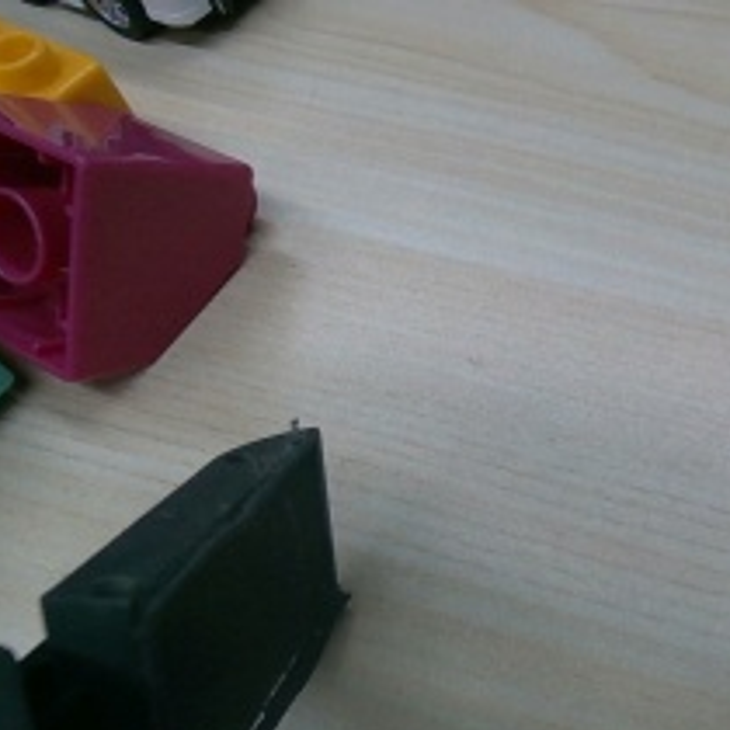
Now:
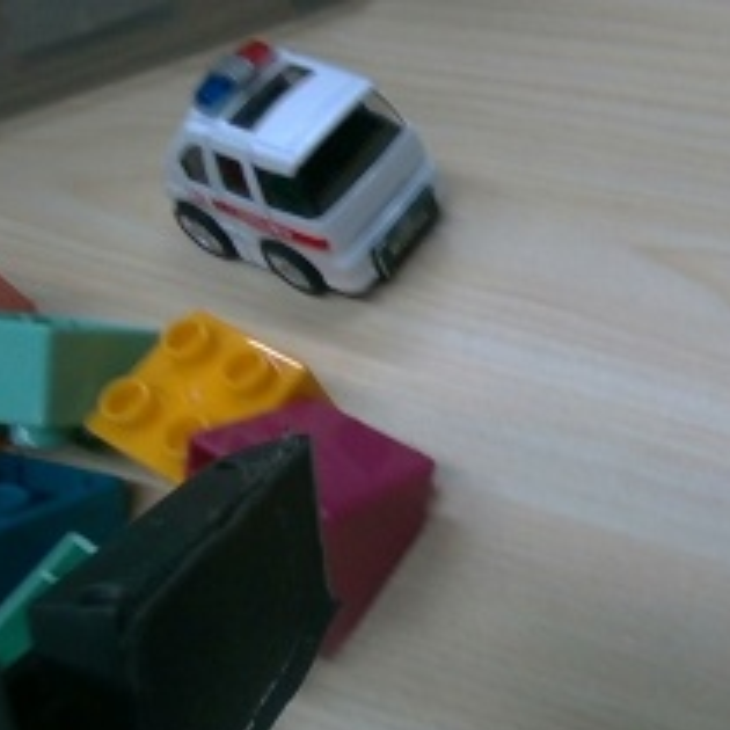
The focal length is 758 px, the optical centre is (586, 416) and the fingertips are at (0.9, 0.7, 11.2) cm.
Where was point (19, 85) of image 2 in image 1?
out of view
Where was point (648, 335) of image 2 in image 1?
[523, 78]
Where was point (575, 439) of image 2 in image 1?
[433, 175]
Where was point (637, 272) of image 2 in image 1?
[514, 21]
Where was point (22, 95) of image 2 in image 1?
out of view
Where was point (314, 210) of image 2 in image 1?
out of view
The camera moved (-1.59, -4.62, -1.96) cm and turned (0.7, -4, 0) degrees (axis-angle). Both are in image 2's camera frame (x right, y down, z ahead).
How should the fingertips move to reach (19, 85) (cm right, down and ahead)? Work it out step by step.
In image 1: out of view, so can't triangulate
Depth: about 20.6 cm
Right of the camera: about -15.6 cm
Down from the camera: about -9.1 cm
Offset = (right, down, depth) - fingertips = (-15.6, -9.1, 20.6) - (0.9, 0.7, 11.2) = (-16.5, -9.8, 9.4) cm
Between the fingers? no
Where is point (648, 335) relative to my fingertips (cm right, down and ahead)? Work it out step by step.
In image 1: (523, 78)
Lens distortion: small
Without the rotation = (523, 78) rotated by (-0.7, 4, 0) degrees = (576, 90)
Disparity in y = 90 - 335 = -245 px
Pixels from centre = 90 - 416 = -326 px
Depth = (focal length * move down - pixels from centre * move ahead) / disparity = (758 * (-4.62) - (-326) * (-1.96)) / (-245) = (-3501.96 - 638.96) / (-245) = -4140.92 / (-245) = 16.9 cm
Right of the camera = (x - centre x) * depth / focal length = (648 - 586) * 16.9 / 758 = 1.4 cm
Down from the camera = (y - centre y) * depth / focal length = (335 - 416) * 16.9 / 758 = -1.8 cm
Offset = (right, down, depth) - fingertips = (1.4, -1.8, 16.9) - (0.9, 0.7, 11.2) = (0.5, -2.5, 5.7) cm
Between the fingers? no
